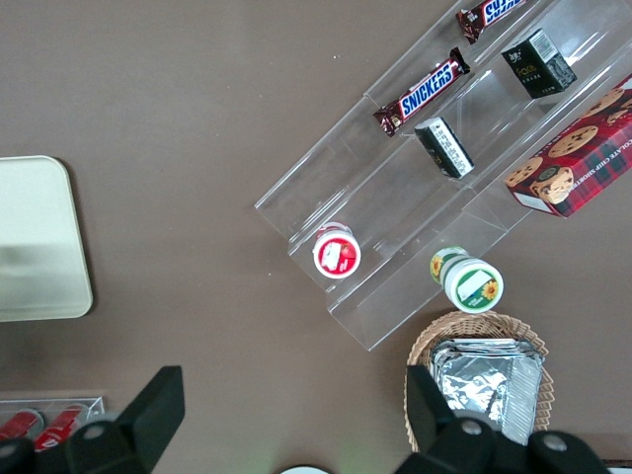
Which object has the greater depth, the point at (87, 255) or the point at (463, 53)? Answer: The point at (87, 255).
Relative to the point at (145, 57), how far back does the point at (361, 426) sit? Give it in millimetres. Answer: 132mm.
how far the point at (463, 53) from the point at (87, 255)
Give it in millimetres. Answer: 611mm.
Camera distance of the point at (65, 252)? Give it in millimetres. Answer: 595mm.
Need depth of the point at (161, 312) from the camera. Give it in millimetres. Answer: 624mm.
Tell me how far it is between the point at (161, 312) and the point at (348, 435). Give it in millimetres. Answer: 376mm.
